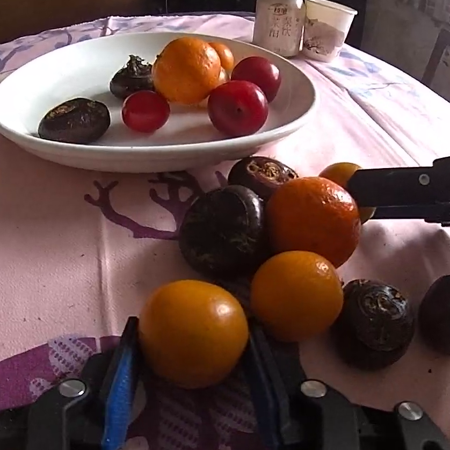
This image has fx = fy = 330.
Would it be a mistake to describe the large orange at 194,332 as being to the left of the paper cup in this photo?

no

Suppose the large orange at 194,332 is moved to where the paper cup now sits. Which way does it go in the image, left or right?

right

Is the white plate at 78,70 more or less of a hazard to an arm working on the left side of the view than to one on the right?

more

